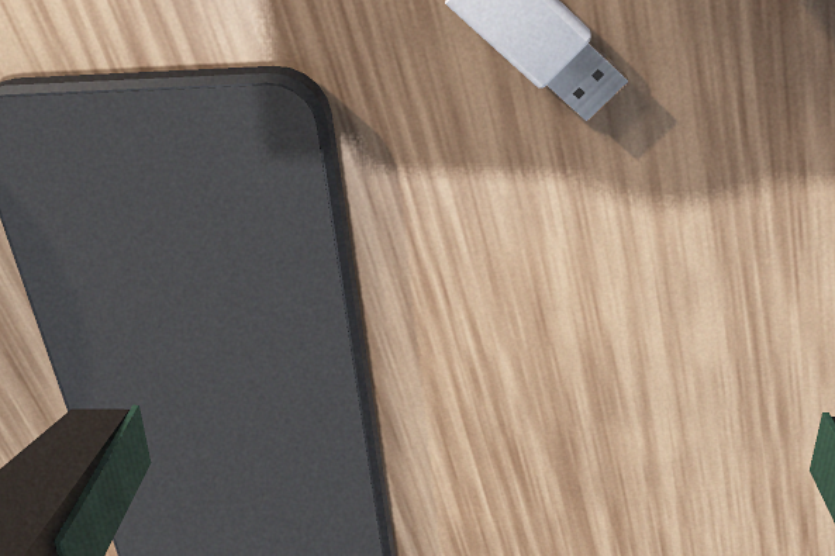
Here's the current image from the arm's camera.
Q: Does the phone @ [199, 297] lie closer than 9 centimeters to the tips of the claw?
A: no
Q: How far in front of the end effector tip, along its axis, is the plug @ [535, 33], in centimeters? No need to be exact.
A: 9 centimeters
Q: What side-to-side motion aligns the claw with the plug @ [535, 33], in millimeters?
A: right: 10 millimeters
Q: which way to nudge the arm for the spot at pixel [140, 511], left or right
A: left
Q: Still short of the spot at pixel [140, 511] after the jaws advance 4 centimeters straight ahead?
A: yes
